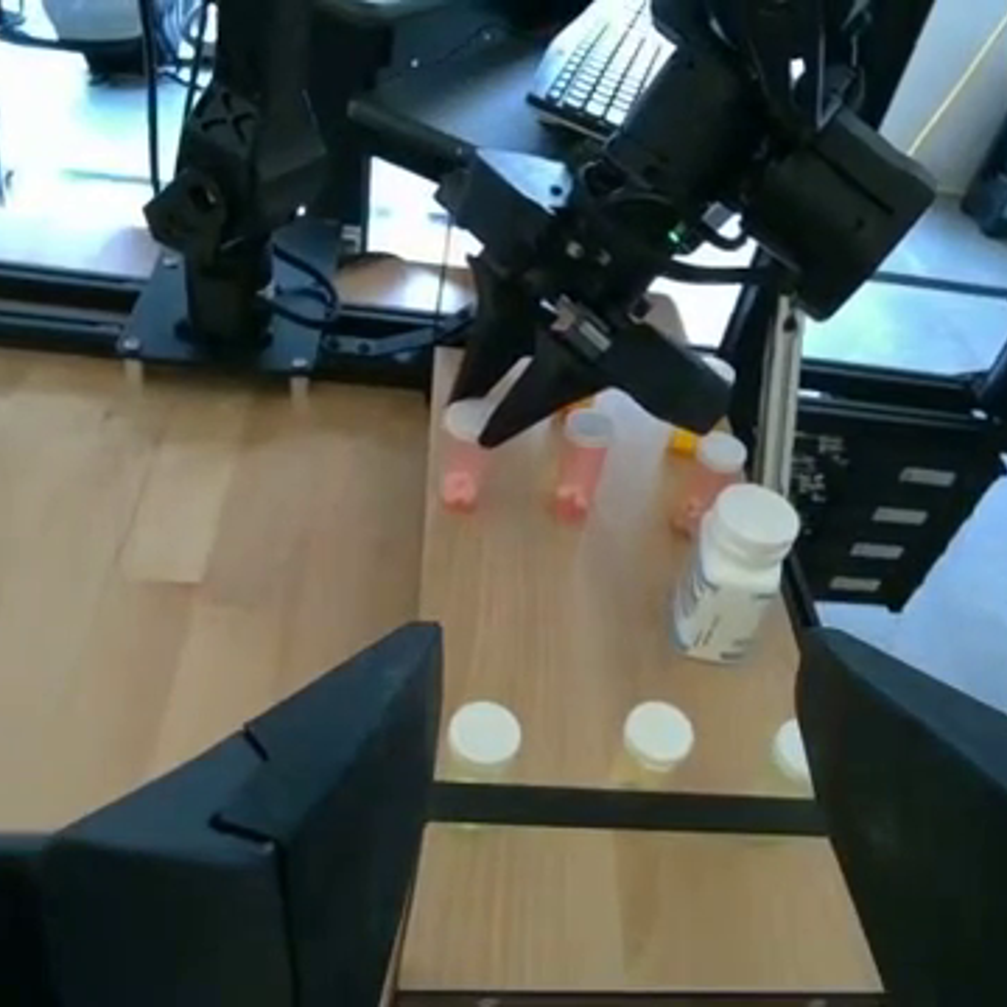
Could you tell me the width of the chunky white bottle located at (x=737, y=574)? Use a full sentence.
For the chunky white bottle located at (x=737, y=574), the width is 4.4 cm.
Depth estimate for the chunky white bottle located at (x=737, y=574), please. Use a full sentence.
The depth of the chunky white bottle located at (x=737, y=574) is 41.5 cm.
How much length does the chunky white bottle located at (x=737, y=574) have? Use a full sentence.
Tip to tip, the chunky white bottle located at (x=737, y=574) measures about 9.1 cm.
